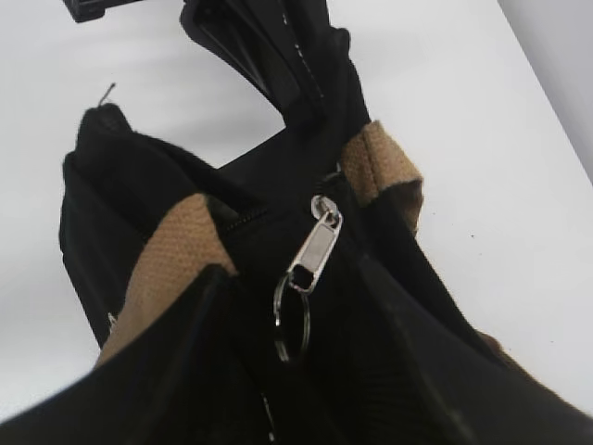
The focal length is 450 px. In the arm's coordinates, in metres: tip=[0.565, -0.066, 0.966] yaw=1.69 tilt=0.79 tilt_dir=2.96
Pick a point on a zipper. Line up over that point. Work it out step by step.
Zipper: at (315, 245)
Where the gripper would land: (288, 303)
Error right in the picture ≈ 0.008 m
Error up in the picture ≈ 0.016 m
Picture right, in the arm's axes = (cos(yaw), sin(yaw)) = (cos(1.69), sin(1.69)) = (-0.119, 0.993)
Picture up, in the arm's axes = (-sin(yaw), cos(yaw)) = (-0.993, -0.119)
Move = error right × picture right + error up × picture up = 0.008 × (-0.119, 0.993) + 0.016 × (-0.993, -0.119) = (-0.017, 0.006) m
Target = tip + move = (0.565, -0.066) + (-0.017, 0.006) = (0.548, -0.060) m
Length of the move = √((-0.017)² + 0.006²) = 0.018 m
Lined up before moving (within 0.02 m)? 0.018 < 0.02, so yes
